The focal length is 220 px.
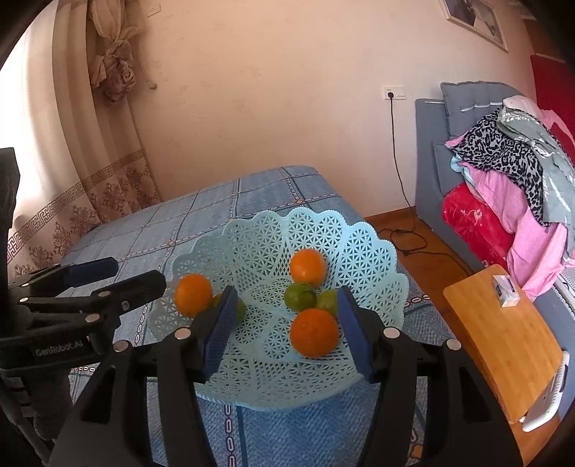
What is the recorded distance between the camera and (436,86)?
97.7 cm

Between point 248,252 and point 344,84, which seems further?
point 344,84

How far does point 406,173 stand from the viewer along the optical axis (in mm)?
1331

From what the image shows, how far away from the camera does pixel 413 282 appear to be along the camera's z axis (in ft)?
0.671

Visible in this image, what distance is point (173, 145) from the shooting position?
107.0 centimetres

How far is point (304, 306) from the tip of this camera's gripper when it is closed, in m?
0.063

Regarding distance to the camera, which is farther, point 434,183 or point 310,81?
point 434,183

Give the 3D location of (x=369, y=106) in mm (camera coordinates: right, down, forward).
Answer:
(502, -766, 1078)

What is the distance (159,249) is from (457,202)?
1.381 meters

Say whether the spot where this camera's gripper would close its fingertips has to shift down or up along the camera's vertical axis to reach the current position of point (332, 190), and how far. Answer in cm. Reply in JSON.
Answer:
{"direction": "up", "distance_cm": 12.4}

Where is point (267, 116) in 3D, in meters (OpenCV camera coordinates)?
(-0.095, -0.643, 1.072)

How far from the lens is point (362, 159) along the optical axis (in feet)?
4.119

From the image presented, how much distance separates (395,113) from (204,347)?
1491mm

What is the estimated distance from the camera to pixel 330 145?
1.193 metres

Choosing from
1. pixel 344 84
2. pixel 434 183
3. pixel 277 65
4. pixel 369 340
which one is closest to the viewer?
pixel 369 340

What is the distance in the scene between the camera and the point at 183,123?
101.8cm

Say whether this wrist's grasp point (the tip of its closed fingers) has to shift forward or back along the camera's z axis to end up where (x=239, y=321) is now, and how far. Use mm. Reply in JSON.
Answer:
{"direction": "forward", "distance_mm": 69}

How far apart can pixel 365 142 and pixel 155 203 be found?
133.1 centimetres

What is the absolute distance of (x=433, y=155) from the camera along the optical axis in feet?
3.588

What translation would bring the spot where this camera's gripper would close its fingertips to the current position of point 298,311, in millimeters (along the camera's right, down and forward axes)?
(11, 31, 59)

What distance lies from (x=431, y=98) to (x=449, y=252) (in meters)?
1.043

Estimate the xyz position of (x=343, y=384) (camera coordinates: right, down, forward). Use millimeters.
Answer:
(30, 76, 92)

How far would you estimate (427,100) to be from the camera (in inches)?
39.34

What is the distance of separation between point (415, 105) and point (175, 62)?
1.472 m

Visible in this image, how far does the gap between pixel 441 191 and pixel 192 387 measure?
4.928ft

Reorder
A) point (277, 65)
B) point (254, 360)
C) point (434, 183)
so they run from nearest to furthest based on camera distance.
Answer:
point (254, 360), point (277, 65), point (434, 183)
